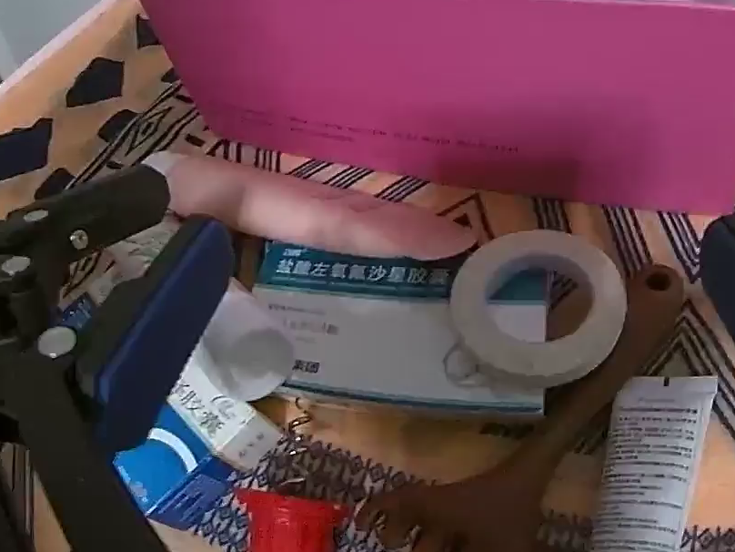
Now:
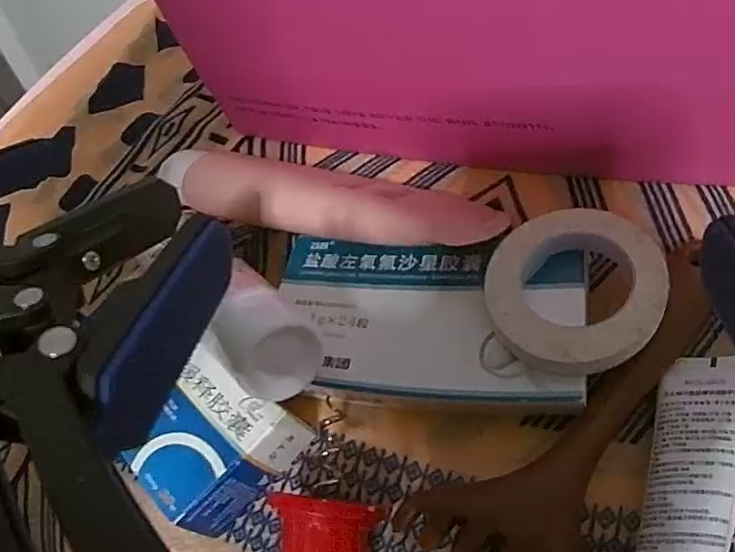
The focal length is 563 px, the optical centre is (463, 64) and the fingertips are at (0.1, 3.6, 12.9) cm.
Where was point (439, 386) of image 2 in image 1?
[404, 393]
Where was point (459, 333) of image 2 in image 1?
[425, 343]
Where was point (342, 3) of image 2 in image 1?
[328, 19]
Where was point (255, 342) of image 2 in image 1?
[232, 343]
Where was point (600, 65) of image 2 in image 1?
[565, 98]
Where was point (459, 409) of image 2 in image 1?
[422, 415]
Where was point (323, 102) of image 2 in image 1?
[302, 112]
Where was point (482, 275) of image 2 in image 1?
[449, 289]
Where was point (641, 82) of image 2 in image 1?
[605, 115]
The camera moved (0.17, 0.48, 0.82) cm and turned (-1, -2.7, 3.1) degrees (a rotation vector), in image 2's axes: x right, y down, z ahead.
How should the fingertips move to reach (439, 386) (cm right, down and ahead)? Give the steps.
Match in image 1: (404, 393)
Lens distortion: too large to triangulate
Depth by eye: about 15.5 cm
Right of the camera: about -0.8 cm
Down from the camera: about 10.1 cm
From the fingertips = (right, down, depth) - fingertips = (-0.8, 10.1, 15.5) - (0.1, 3.6, 12.9) = (-0.9, 6.5, 2.6) cm
Would closing now pinch that exact spot? no
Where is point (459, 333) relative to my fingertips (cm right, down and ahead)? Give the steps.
Match in image 1: (425, 343)
Lens distortion: too large to triangulate
Depth by eye: about 16.9 cm
Right of the camera: about -0.1 cm
Down from the camera: about 8.8 cm
From the fingertips = (right, down, depth) - fingertips = (-0.1, 8.8, 16.9) - (0.1, 3.6, 12.9) = (-0.2, 5.2, 4.0) cm
Would closing now pinch that exact spot? no
